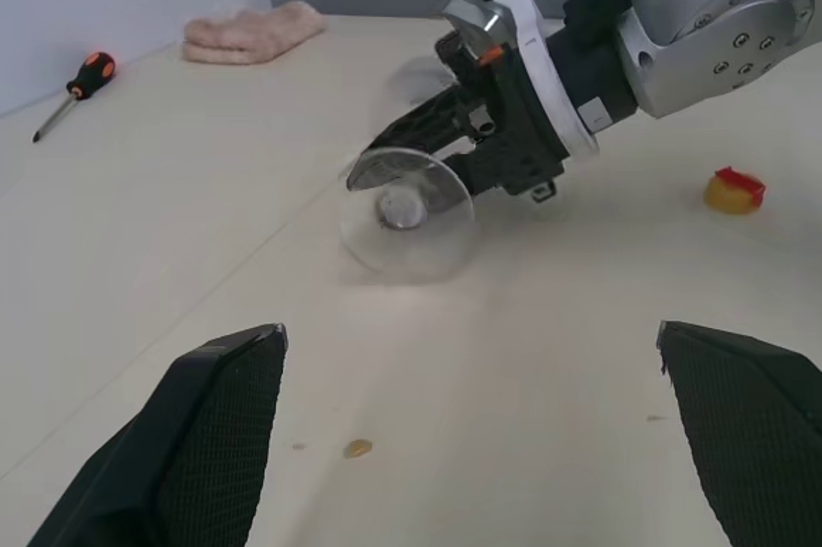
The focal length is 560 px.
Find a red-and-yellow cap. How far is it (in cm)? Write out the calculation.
Pixel: (736, 188)
Edges: (707, 182), (761, 204)
Apparent size = sqrt((761 - 707)^2 + (204 - 182)^2) = 58 px
True size ≈ 3.1 cm
Depth = focal length * true size / apparent size = 560 * 3.1 / 58 = 29.9 cm
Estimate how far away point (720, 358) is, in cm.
8.3
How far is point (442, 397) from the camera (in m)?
0.231
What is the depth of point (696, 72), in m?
0.224
